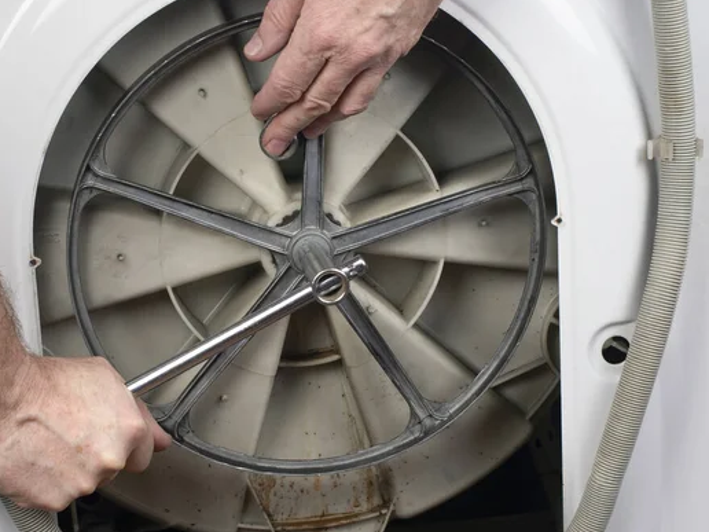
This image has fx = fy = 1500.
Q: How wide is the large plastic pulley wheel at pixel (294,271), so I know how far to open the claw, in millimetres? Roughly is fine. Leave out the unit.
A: 287
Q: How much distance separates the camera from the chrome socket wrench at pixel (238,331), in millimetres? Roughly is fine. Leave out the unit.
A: 849
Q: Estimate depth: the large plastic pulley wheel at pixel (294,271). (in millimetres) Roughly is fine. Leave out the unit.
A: 921
